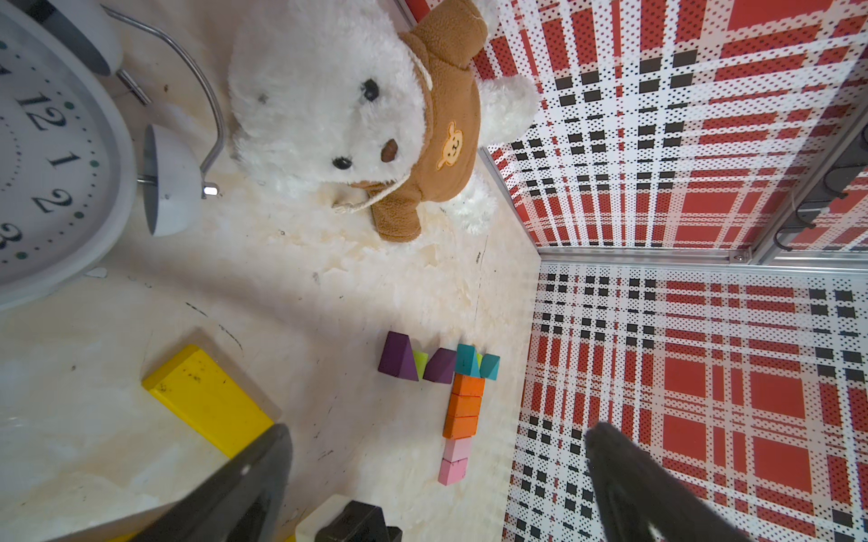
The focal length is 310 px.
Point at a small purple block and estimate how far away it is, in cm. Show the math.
Pixel: (441, 364)
Endpoints: (437, 382), (444, 348)
Size in the image = √((444 - 437)² + (382 - 348)²) = 35 px
Physical size ≈ 4.4 cm
Distance = focal length · physical size / size in the image = 310 · 4.4 / 35 = 39.0 cm
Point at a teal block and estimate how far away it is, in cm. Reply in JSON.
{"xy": [489, 367], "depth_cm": 52.8}
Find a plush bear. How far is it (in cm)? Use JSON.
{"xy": [363, 106], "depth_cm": 18.2}
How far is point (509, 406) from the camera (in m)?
0.69
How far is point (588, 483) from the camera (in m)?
0.69
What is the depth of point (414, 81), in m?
0.21
